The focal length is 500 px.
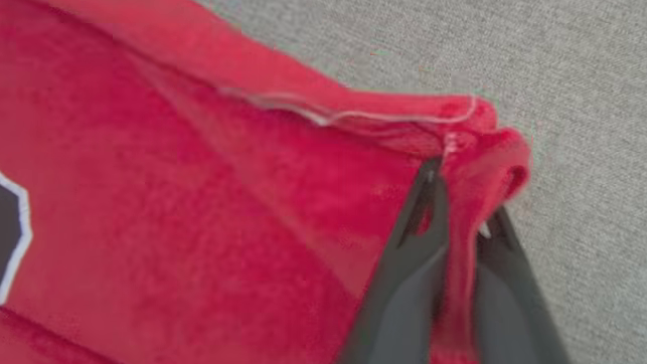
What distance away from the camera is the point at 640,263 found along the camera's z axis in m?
0.139

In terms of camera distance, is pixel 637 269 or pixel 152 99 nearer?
pixel 637 269

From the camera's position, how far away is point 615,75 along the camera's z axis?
5.86 inches

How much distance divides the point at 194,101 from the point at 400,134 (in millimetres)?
70

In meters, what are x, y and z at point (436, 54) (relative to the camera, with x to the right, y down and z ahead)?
(0.037, -0.043, 0.161)

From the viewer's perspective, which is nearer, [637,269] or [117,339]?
[637,269]

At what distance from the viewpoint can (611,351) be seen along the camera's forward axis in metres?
0.138

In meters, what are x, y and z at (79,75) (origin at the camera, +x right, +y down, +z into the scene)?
(-0.081, -0.036, 0.183)

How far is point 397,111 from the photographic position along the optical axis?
14.1cm

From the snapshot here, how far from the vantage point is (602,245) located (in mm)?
142

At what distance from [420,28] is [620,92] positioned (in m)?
0.071

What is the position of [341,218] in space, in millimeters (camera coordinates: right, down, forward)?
(6, 11, 152)

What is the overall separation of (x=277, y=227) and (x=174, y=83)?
0.059m

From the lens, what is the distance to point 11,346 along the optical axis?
0.172 metres

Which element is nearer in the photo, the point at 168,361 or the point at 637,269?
the point at 637,269

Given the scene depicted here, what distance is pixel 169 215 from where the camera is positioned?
0.549ft

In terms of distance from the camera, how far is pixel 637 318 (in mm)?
138

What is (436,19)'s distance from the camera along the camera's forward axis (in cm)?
16.3

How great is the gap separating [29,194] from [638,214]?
19.3cm

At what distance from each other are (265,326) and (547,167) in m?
0.098

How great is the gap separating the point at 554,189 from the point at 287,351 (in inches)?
3.68
